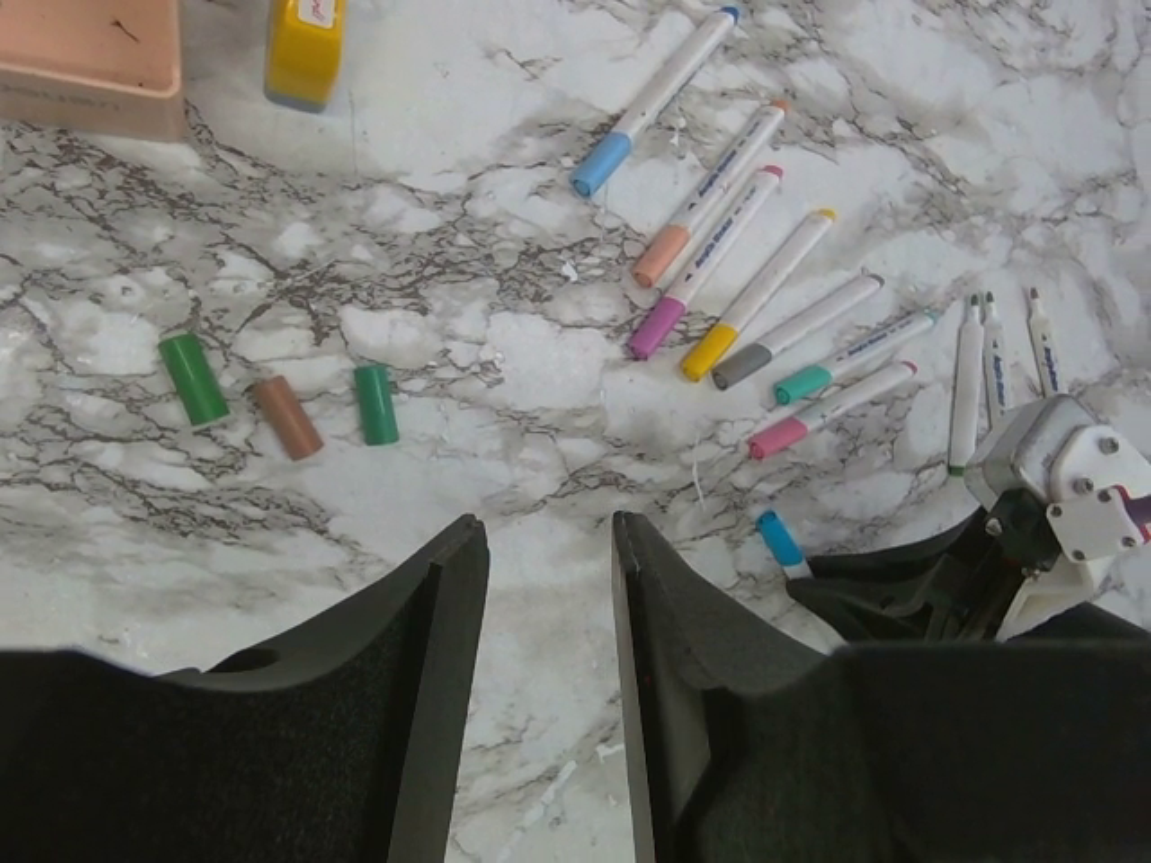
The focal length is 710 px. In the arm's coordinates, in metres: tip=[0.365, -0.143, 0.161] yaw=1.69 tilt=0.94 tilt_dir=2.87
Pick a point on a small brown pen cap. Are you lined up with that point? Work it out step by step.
Small brown pen cap: at (274, 394)
Where the gripper would land if lowered straight down: (388, 478)
Offset right in the image ~ -0.041 m
Offset up in the image ~ 0.032 m
Image right, in the arm's axes = (cos(yaw), sin(yaw)) = (cos(1.69), sin(1.69)) = (-0.119, 0.993)
Image up, in the arm's axes = (-sin(yaw), cos(yaw)) = (-0.993, -0.119)
Move = offset right * image right + offset up * image up = -0.041 * (-0.119, 0.993) + 0.032 * (-0.993, -0.119) = (-0.027, -0.045) m
Goal = tip + move = (0.365, -0.143) + (-0.027, -0.045) = (0.338, -0.188) m
Distance to move = sqrt((-0.027)**2 + (-0.045)**2) = 0.052 m
Lined up (within 0.02 m)? 0.052 >= 0.02, so no
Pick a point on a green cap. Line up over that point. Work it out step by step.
Green cap: at (810, 378)
Where the gripper would land if lowered straight down: (388, 478)
Offset right in the image ~ 0.215 m
Offset up in the image ~ 0.044 m
Image right, in the arm's axes = (cos(yaw), sin(yaw)) = (cos(1.69), sin(1.69)) = (-0.119, 0.993)
Image up, in the arm's axes = (-sin(yaw), cos(yaw)) = (-0.993, -0.119)
Move = offset right * image right + offset up * image up = 0.215 * (-0.119, 0.993) + 0.044 * (-0.993, -0.119) = (-0.069, 0.208) m
Goal = tip + move = (0.365, -0.143) + (-0.069, 0.208) = (0.296, 0.065) m
Distance to move = sqrt((-0.069)**2 + 0.208**2) = 0.219 m
Already lined up (within 0.02 m)? 0.219 >= 0.02, so no
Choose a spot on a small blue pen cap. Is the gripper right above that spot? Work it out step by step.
Small blue pen cap: at (608, 153)
Where the gripper would land if lowered straight down: (388, 478)
Offset right in the image ~ 0.092 m
Offset up in the image ~ 0.137 m
Image right, in the arm's axes = (cos(yaw), sin(yaw)) = (cos(1.69), sin(1.69)) = (-0.119, 0.993)
Image up, in the arm's axes = (-sin(yaw), cos(yaw)) = (-0.993, -0.119)
Move = offset right * image right + offset up * image up = 0.092 * (-0.119, 0.993) + 0.137 * (-0.993, -0.119) = (-0.147, 0.075) m
Goal = tip + move = (0.365, -0.143) + (-0.147, 0.075) = (0.218, -0.068) m
Distance to move = sqrt((-0.147)**2 + 0.075**2) = 0.165 m
Lined up (within 0.02 m)? 0.165 >= 0.02, so no
